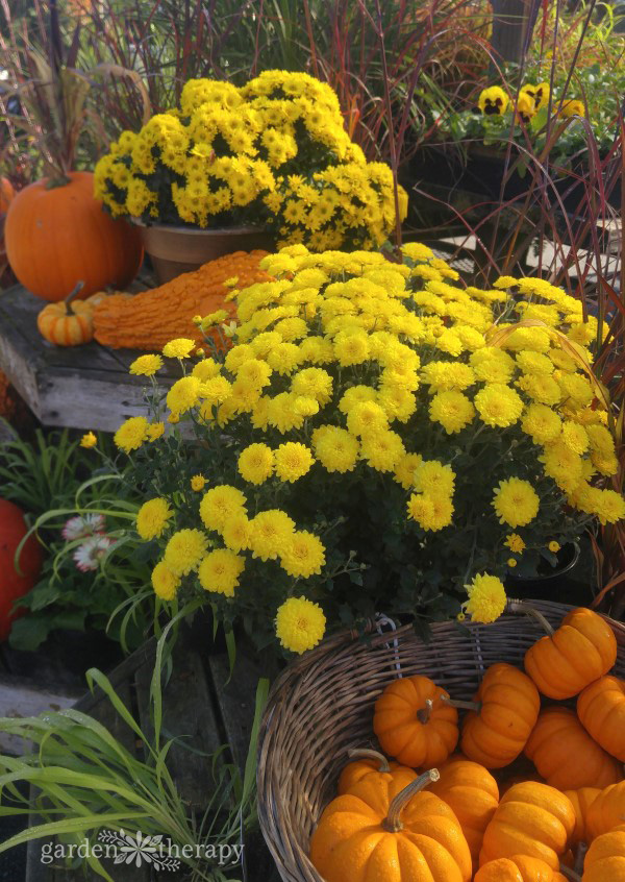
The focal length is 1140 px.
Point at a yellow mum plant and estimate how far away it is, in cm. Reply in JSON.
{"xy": [254, 165], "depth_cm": 161.5}
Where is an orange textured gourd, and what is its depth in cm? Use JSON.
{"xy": [175, 303], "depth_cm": 163.2}
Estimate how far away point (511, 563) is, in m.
1.21
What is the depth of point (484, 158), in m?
2.03
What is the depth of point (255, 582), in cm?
120.1
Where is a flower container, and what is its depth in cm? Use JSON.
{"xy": [196, 245], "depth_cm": 169.5}
